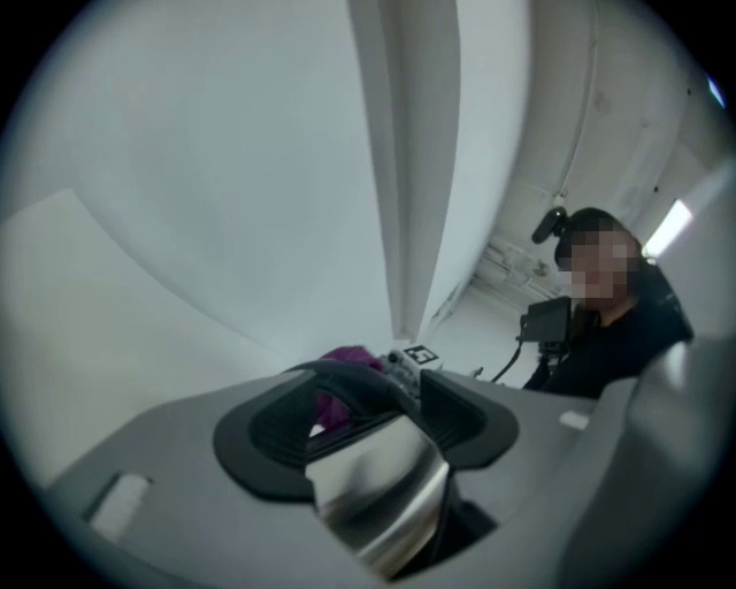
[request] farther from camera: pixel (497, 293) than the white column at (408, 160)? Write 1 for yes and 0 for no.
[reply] 1
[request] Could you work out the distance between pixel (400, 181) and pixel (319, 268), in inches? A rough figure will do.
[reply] Around 13in, point to point.
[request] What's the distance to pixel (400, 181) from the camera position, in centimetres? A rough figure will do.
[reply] Roughly 44cm from the viewpoint.
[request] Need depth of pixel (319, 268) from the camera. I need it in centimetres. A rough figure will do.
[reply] 44cm or so.
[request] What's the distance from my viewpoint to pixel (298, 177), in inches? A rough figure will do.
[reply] It's about 11in away.
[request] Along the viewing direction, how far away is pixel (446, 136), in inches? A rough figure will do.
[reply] Pixel (446, 136) sits about 11in away.
